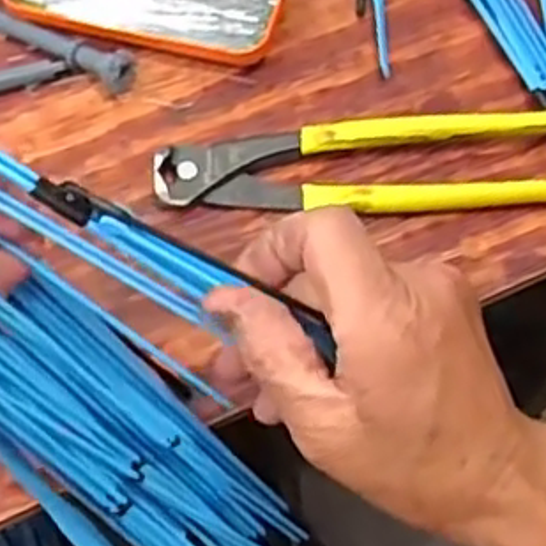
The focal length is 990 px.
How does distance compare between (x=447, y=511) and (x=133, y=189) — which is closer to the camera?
(x=447, y=511)

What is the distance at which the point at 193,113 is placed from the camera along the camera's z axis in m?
0.519

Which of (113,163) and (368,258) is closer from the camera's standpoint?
(368,258)

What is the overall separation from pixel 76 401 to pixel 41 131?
0.181 m

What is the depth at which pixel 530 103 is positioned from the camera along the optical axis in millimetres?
508

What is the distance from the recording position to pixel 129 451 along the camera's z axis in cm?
41.2

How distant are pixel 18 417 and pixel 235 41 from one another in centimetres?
24.5

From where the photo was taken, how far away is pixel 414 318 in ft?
1.038

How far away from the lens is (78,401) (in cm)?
39.6

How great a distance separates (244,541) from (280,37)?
0.860 ft

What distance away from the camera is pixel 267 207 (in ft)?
1.609

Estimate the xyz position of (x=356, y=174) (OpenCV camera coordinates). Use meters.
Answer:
(0.042, -0.050, 0.496)

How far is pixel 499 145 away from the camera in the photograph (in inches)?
19.70

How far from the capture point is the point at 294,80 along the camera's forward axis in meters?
0.524

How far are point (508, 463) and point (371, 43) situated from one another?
10.62 inches

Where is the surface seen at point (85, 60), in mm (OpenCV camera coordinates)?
(-96, -110, 517)

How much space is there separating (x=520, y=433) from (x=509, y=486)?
21 mm

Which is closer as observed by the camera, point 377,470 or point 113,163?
point 377,470

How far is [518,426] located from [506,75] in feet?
0.781

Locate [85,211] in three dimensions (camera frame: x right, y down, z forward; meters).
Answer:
(-0.061, -0.021, 0.331)

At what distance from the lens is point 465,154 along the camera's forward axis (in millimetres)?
502
